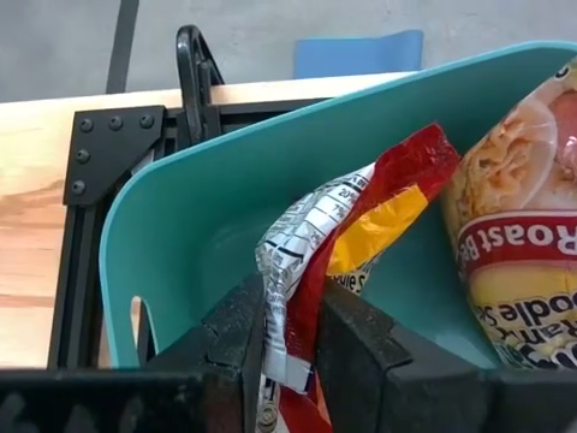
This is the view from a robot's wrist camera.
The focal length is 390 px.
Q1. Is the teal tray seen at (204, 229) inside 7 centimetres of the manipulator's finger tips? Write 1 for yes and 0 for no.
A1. 0

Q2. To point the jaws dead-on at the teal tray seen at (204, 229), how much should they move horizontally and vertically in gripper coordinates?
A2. 3.5 centimetres left, 2.1 centimetres down

